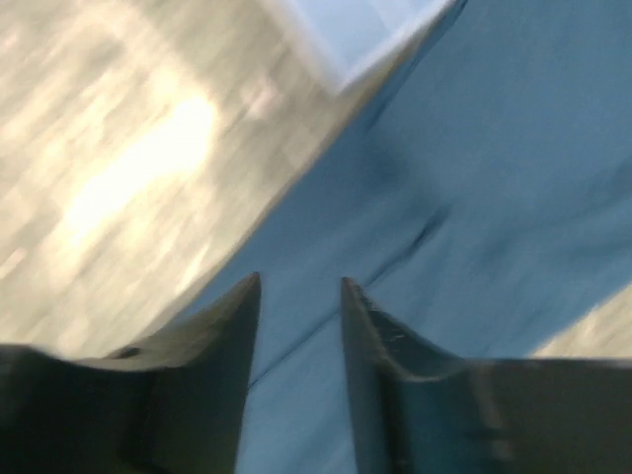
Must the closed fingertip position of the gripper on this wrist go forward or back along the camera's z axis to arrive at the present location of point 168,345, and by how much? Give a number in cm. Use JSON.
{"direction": "back", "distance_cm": 6.9}

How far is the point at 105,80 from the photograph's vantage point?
0.196 m

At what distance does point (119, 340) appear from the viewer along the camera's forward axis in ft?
0.810

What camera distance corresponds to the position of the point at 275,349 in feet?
0.878

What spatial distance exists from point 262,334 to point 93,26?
0.199 meters

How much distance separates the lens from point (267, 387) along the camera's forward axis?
0.278 meters

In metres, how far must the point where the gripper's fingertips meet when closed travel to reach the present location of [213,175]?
0.105

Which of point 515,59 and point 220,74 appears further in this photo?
point 515,59

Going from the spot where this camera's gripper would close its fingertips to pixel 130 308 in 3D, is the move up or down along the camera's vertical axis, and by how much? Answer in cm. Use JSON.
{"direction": "down", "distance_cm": 2.6}

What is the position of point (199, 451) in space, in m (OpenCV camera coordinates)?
(-0.022, 0.041, 0.074)

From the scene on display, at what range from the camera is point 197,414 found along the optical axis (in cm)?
7.1

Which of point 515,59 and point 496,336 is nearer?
point 515,59

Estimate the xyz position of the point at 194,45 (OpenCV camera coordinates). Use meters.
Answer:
(-0.062, -0.100, 0.198)

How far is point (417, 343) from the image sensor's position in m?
0.084

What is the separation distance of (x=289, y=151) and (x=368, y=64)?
6.5 cm

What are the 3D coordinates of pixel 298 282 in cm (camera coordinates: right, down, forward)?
(-1.0, 2.8, 25.3)

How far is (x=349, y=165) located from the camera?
0.763 feet

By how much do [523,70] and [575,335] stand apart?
21.7cm

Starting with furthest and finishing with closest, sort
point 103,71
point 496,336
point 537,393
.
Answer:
point 496,336 > point 103,71 > point 537,393

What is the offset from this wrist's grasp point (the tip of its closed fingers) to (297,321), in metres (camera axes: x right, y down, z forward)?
(-0.006, 0.038, 0.114)

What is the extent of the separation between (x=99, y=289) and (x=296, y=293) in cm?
12.2

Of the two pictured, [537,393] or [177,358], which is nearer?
[537,393]

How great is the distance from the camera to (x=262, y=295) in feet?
0.827

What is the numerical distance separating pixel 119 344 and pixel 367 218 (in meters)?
0.179

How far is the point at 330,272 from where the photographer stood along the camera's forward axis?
255 mm

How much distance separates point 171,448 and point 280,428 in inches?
9.99

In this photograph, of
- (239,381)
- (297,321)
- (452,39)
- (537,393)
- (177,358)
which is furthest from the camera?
(297,321)
